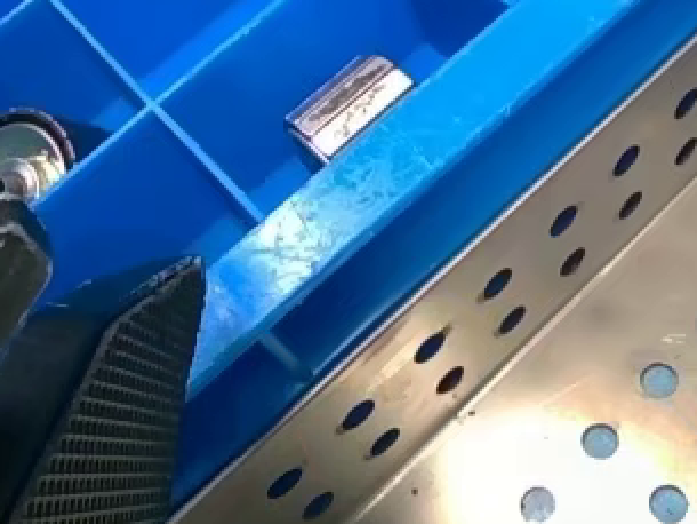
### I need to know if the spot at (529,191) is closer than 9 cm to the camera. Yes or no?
No.

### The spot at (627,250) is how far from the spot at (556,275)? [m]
0.022 m

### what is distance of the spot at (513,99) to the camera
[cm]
Approximately 12.3 cm.

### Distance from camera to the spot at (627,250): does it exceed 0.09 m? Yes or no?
Yes.

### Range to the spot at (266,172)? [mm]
Estimated at 194 mm.

